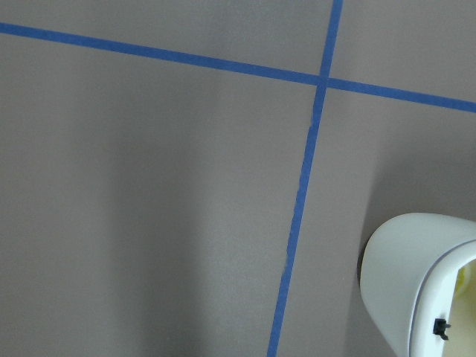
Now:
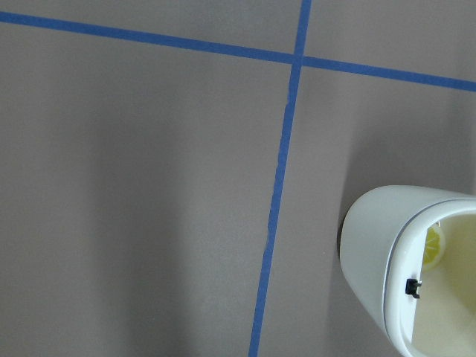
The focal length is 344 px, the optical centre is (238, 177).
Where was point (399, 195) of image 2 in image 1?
[426, 227]
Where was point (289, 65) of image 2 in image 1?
[314, 87]
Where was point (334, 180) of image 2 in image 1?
[356, 204]
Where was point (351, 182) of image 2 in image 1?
[374, 207]
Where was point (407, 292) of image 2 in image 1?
[434, 332]
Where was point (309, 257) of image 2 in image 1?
[328, 282]
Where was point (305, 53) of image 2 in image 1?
[331, 75]
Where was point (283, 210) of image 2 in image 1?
[303, 233]
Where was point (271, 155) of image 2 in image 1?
[293, 177]
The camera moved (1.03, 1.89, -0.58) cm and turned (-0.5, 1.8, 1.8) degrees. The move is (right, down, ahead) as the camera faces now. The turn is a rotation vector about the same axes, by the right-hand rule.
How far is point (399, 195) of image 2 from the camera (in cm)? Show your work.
Match in image 1: (426, 227)
Lens distortion: small
Without the rotation = (426, 227) rotated by (0.5, -1.8, -1.8) degrees = (413, 217)
Shift in y = 217 - 195 = 22 px
Pixels from centre = 217 - 177 = 40 px
Depth = (focal length × move down - pixels from centre × move ahead) / shift = (344 × 1.89 - 40 × (-0.58)) / 22 = (650.16 - (-23.2)) / 22 = 673.36 / 22 = 30.6 cm
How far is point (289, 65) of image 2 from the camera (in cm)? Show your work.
Match in image 1: (314, 87)
Lens distortion: small
Without the rotation = (314, 87) rotated by (0.5, -1.8, -1.8) degrees = (300, 82)
Shift in y = 82 - 65 = 17 px
Pixels from centre = 82 - 177 = -95 px
Depth = (focal length × move down - pixels from centre × move ahead) / shift = (344 × 1.89 - (-95) × (-0.58)) / 17 = (650.16 - 55.1) / 17 = 595.06 / 17 = 35.0 cm
